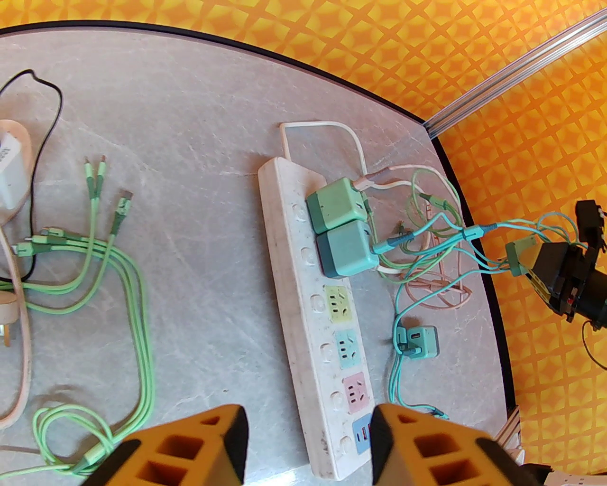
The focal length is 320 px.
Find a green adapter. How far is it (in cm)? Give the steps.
Location: (335, 205)
Opposite edges: (309, 212), (362, 196)
Apparent span = sqrt((362 - 309)**2 + (212 - 196)**2) = 55 px
Physical span ~ 5.3 cm
Depth = focal length * physical span / apparent span = 320 * 5.3 / 55 = 30.8 cm
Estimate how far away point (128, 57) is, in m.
0.28
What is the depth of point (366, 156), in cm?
46.7
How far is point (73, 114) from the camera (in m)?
0.23
